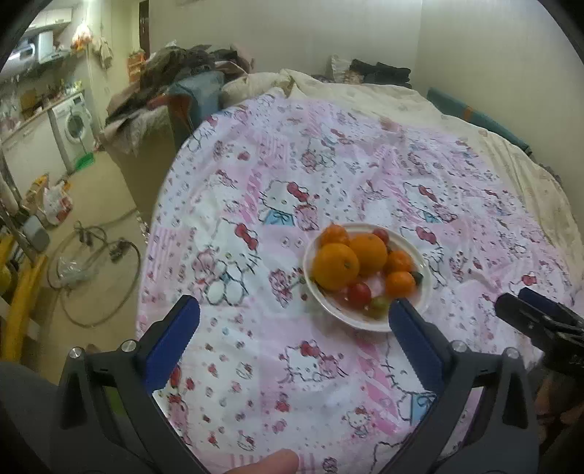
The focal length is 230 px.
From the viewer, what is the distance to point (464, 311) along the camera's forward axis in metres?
0.26

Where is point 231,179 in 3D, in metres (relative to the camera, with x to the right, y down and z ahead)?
(-0.122, -0.107, 0.421)

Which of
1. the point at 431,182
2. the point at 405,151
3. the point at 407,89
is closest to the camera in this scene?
the point at 431,182

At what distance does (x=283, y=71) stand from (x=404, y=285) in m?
1.16

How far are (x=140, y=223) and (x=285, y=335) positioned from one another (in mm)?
1112

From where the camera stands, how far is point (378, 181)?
491 mm

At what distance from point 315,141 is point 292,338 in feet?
1.58

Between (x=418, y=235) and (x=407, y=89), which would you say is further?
(x=407, y=89)

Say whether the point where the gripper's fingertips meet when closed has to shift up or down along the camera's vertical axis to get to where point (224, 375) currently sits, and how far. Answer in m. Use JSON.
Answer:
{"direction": "down", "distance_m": 0.114}

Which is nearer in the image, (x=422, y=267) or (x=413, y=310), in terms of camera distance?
(x=413, y=310)

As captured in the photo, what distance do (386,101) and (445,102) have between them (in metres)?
0.49

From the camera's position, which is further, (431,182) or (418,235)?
(431,182)

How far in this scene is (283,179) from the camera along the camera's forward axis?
0.46 m

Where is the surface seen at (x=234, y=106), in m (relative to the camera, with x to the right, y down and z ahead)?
(-0.168, -0.367, 0.558)

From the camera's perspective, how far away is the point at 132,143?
1.861ft

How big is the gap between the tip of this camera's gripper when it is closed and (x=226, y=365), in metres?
0.15

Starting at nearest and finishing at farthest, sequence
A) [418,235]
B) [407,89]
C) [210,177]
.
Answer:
[418,235]
[210,177]
[407,89]

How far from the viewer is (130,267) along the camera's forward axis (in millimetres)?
825

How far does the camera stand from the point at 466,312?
259 millimetres

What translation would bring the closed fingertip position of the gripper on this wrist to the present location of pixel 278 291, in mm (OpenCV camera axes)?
(-19, 39, 154)

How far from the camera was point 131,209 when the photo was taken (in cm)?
106.9

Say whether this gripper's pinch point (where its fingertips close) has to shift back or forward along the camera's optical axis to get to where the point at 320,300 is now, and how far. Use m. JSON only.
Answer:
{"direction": "forward", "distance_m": 0.132}

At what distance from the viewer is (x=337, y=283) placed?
274mm

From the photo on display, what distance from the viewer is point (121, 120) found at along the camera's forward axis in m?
0.52

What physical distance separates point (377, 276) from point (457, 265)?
181mm

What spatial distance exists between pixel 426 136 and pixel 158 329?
1.01 meters

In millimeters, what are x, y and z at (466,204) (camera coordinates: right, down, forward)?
(425, -72, 429)
